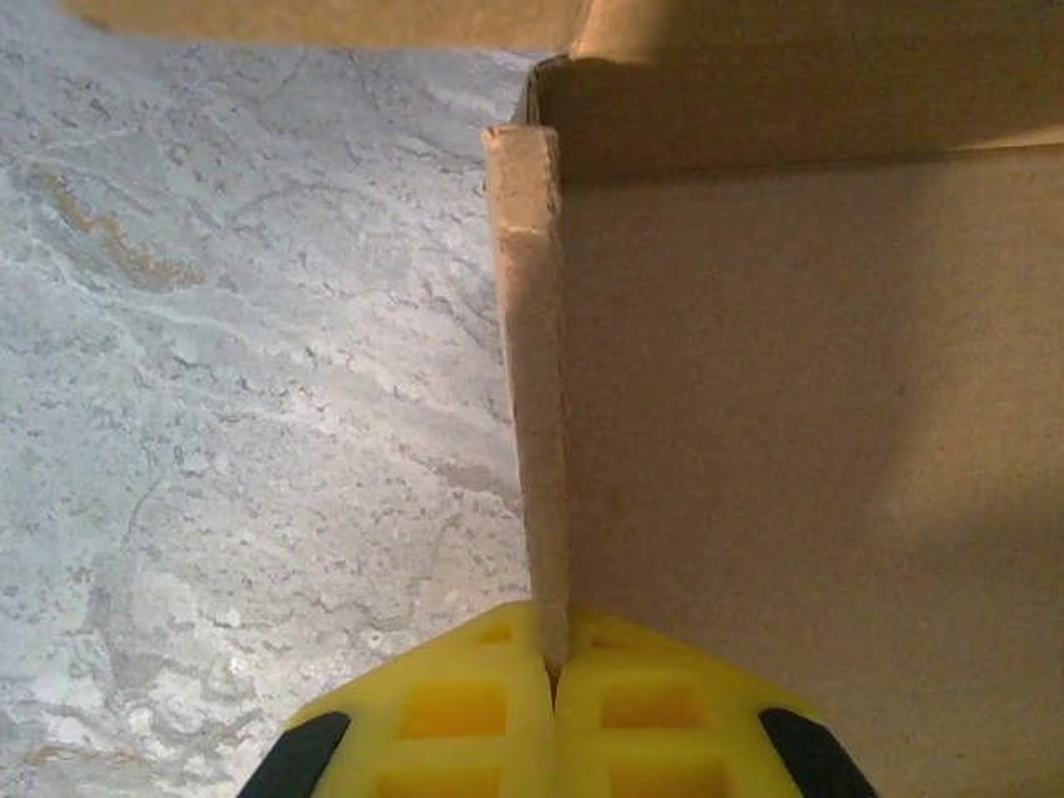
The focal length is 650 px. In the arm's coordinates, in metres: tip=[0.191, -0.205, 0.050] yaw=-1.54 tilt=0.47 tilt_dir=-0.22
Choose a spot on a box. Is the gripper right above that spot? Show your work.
Box: pixel (777, 216)
Where the gripper would land: (525, 576)
Offset right in the image ≈ 0.043 m
Offset up in the image ≈ 0.067 m
Image right, in the arm's axes = (cos(yaw), sin(yaw)) = (cos(-1.54), sin(-1.54)) = (0.031, -1.000)
Image up, in the arm's axes = (-sin(yaw), cos(yaw)) = (1.000, 0.031)
Move = offset right * image right + offset up * image up = 0.043 * (0.031, -1.000) + 0.067 * (1.000, 0.031) = (0.068, -0.041) m
Target = tip + move = (0.191, -0.205) + (0.068, -0.041) = (0.259, -0.246) m
Length of the move = sqrt(0.068^2 + (-0.041)^2) = 0.079 m
Lined up (within 0.02 m)? 0.079 >= 0.02, so no
